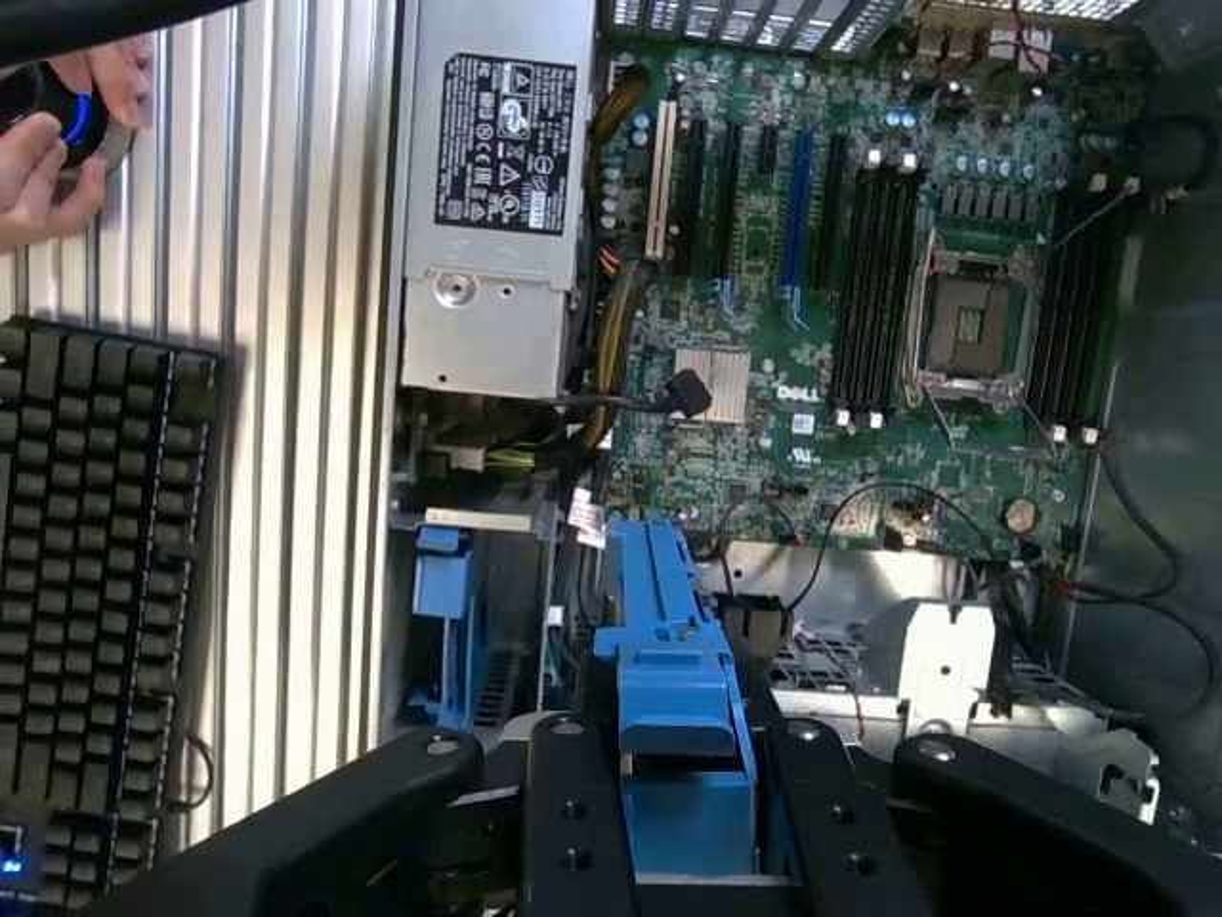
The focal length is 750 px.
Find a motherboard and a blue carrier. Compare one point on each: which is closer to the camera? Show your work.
Motherboard: pixel (860, 287), depth ≈ 44.9 cm
Blue carrier: pixel (673, 669), depth ≈ 12.2 cm
Compare the depths: 12.2 < 44.9
Answer: blue carrier
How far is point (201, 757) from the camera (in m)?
0.494
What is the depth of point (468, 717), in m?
0.377
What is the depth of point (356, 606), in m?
0.489
